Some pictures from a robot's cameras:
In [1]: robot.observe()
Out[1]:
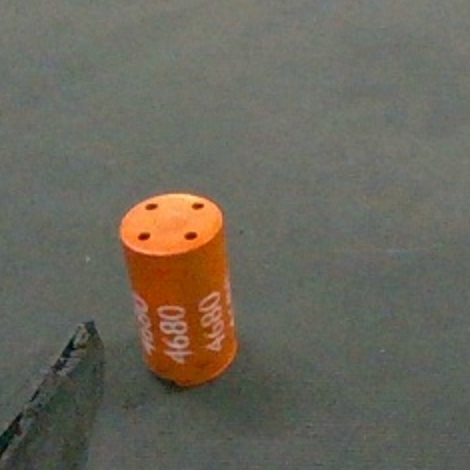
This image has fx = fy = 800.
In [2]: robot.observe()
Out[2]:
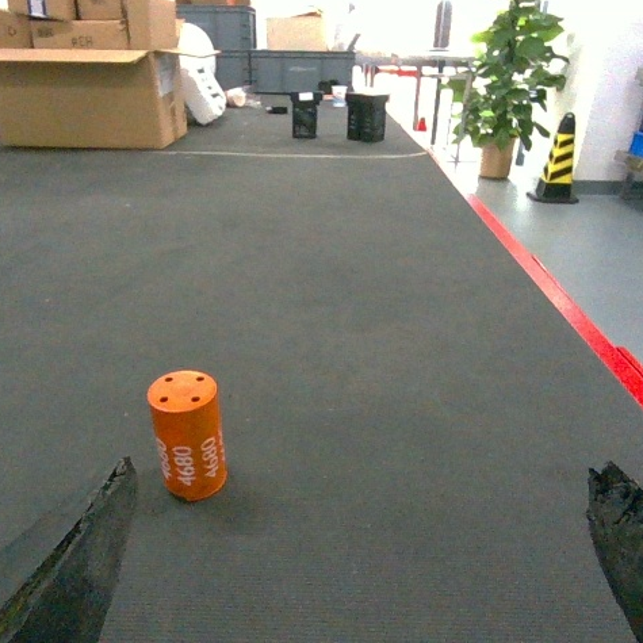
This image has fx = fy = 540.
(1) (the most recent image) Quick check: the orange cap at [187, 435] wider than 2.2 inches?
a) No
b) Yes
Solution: a
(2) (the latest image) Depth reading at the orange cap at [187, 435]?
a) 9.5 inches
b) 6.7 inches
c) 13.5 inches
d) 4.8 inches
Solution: c
